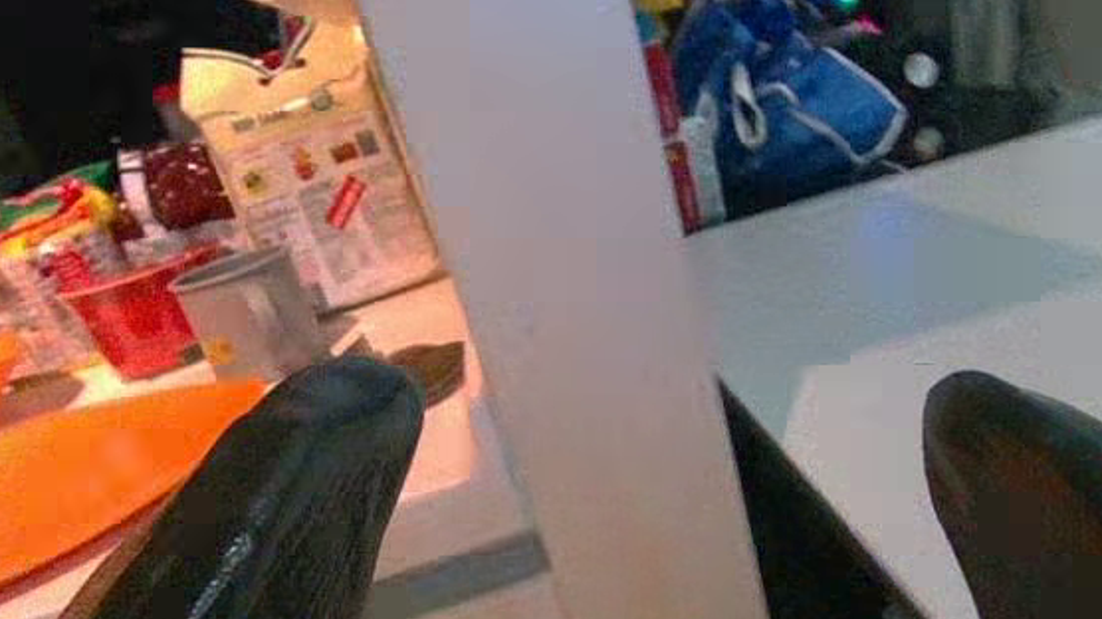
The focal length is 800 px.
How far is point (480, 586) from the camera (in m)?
0.366
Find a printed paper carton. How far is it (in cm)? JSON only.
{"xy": [312, 173], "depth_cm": 61.8}
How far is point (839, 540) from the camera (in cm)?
36.1
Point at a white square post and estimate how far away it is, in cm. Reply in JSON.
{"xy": [557, 354], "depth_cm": 32.7}
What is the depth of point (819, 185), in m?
0.953
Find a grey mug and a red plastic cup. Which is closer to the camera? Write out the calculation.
Grey mug: at (262, 312), depth ≈ 52.0 cm
Red plastic cup: at (131, 304), depth ≈ 60.9 cm
Compare the depths: 52.0 < 60.9
Closer: grey mug
